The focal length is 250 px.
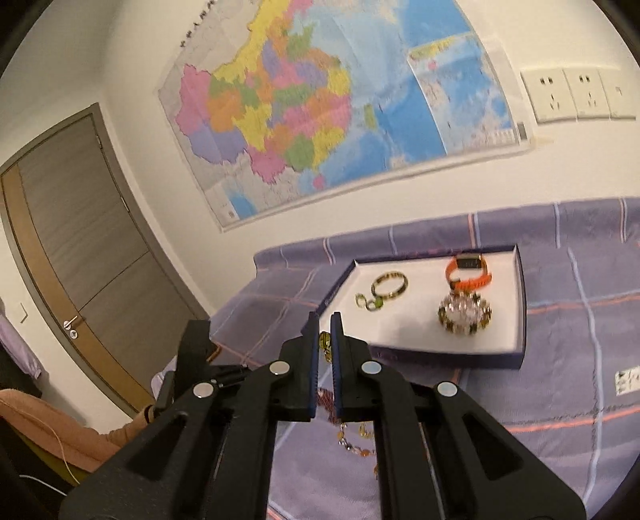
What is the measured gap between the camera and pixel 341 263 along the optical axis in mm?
543

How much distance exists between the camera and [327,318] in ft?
1.29

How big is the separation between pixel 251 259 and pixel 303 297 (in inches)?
17.87

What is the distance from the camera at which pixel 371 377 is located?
0.239 feet

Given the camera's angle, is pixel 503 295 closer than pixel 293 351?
No

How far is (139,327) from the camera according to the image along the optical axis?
1156 mm

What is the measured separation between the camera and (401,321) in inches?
12.59

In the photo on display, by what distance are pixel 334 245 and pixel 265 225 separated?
25.3 centimetres

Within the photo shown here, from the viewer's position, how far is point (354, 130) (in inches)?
16.23

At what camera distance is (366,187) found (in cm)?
47.7

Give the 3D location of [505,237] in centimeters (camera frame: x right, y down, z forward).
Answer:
(31.8, -3.5, 34.0)

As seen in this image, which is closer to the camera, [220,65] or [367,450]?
[367,450]

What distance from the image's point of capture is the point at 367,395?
6.9 cm

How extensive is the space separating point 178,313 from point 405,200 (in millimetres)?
1503

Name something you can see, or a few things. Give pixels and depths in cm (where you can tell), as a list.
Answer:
- map (320, 120): 43.2 cm
- door (80, 248)

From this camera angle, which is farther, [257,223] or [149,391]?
[149,391]

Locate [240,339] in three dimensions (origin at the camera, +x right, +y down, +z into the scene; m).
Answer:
(-0.166, 0.165, 0.459)

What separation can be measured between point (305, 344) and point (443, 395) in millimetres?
57
